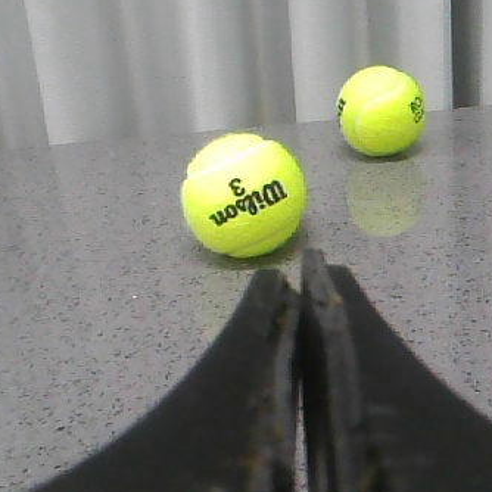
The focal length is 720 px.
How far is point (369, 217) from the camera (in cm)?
43.5
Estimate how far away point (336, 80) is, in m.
0.652
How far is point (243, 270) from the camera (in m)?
0.379
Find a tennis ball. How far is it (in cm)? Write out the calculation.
Location: (245, 186)
Edges: (225, 254), (261, 137)
Apparent span = sqrt((261 - 225)^2 + (254 - 137)^2) = 122 px
Actual span ≈ 6.4 cm
Depth = focal length * actual span / apparent span = 720 * 6.4 / 122 = 37.8 cm
